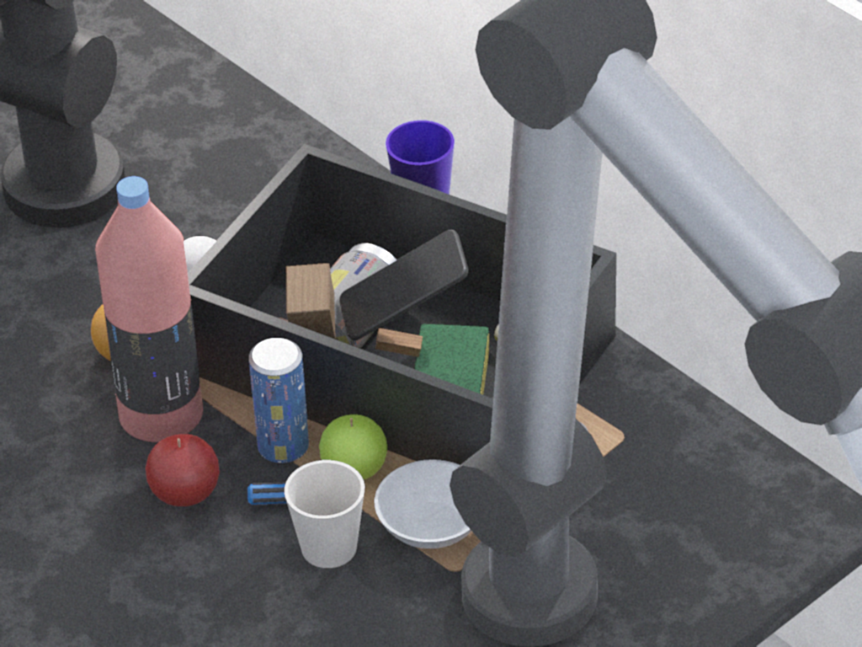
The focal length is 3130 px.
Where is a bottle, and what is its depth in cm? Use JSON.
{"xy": [148, 318], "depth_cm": 311.6}
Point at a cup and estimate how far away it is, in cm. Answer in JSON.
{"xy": [326, 510], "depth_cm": 312.7}
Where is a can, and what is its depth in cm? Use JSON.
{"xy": [279, 400], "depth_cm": 314.1}
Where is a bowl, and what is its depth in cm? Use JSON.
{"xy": [421, 505], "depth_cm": 315.4}
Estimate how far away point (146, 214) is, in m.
3.065
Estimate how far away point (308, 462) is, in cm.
320.8
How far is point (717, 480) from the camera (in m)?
3.174
